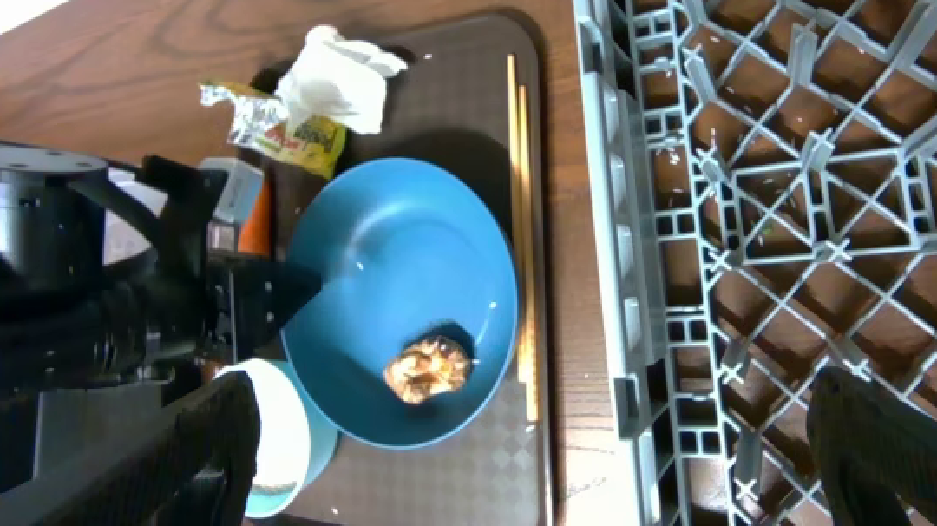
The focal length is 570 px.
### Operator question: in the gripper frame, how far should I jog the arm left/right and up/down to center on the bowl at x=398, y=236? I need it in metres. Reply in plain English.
To line the gripper up with the bowl at x=398, y=236 in its own frame, it should move 0.113 m to the left and 0.134 m down.

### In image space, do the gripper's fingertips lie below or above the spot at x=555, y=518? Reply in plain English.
The gripper's fingertips appear above the spot at x=555, y=518 in the photo.

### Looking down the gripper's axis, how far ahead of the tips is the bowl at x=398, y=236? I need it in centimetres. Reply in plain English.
The gripper's remaining advance to be level with the bowl at x=398, y=236 is 32.7 cm.

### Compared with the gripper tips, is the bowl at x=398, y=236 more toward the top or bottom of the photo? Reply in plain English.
The bowl at x=398, y=236 is nearer the top of the photo than the gripper tips.

